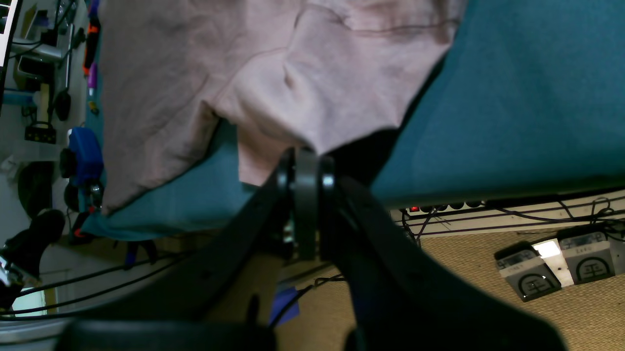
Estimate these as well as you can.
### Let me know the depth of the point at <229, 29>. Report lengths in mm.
252 mm.

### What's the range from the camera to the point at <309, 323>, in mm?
1162 mm.

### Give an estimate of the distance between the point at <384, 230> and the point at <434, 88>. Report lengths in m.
0.105 m.

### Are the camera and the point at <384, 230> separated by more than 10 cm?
Nope.

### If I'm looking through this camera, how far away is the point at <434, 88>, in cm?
14.3 cm.

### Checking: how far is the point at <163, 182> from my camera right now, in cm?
34.5 cm.

